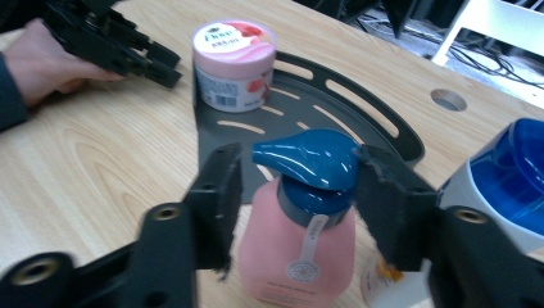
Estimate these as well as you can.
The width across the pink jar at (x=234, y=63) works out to 3 inches.
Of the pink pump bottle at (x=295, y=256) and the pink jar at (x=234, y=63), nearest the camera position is the pink pump bottle.
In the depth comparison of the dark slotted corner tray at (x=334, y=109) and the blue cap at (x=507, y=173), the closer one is the blue cap.
